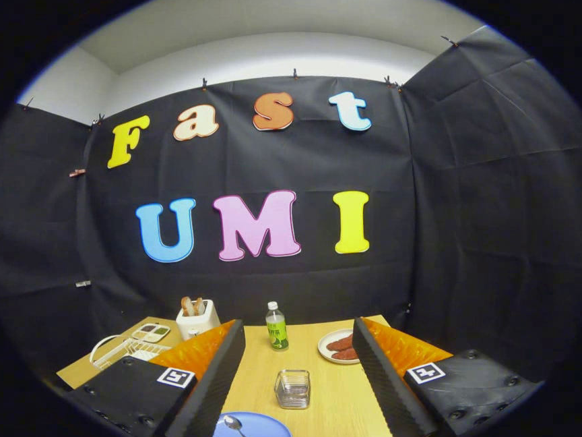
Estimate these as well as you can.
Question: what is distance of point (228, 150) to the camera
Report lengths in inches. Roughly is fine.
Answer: Roughly 36in from the viewpoint.

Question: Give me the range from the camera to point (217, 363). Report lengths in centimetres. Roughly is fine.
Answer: 8cm, roughly.

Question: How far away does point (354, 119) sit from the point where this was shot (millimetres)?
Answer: The camera is 944mm from point (354, 119).

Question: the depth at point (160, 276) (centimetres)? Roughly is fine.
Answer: Around 88cm.

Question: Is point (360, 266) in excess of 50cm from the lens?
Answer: Yes

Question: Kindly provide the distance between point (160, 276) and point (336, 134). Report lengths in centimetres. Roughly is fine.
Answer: Looks like 111cm.

